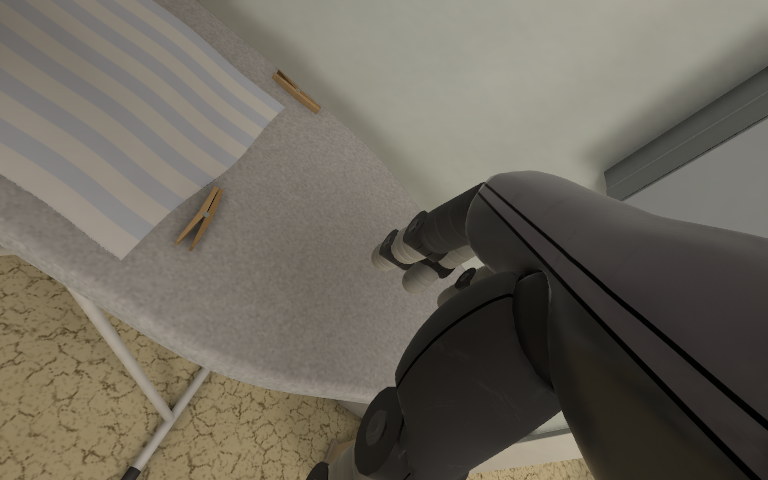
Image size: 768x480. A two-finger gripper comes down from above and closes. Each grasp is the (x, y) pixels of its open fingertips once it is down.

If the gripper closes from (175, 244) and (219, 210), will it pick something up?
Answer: No

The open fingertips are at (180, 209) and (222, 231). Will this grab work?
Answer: Yes

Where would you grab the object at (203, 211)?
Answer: [[184, 209], [221, 228]]

